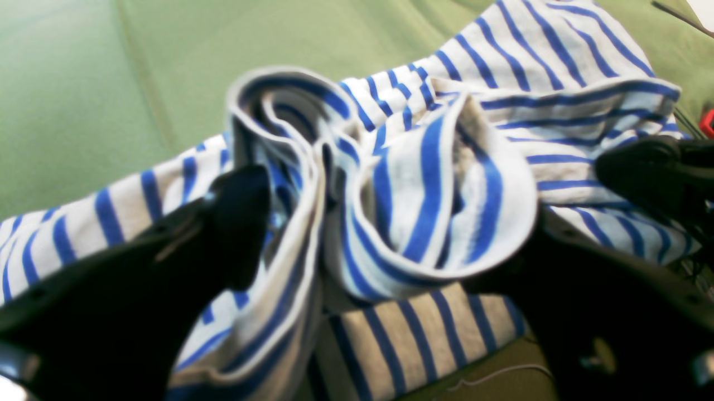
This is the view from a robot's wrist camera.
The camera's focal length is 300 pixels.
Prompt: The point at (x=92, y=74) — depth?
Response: 23.0 centimeters

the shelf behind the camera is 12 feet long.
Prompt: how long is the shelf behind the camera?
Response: 12 feet

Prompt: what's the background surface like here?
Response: a plain green surface

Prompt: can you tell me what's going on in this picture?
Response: a close-up of blue and white striped fabric bunched up between dark, blurry gripper parts, with a green surface behind it.

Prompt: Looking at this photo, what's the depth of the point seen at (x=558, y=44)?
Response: 21.4 centimeters

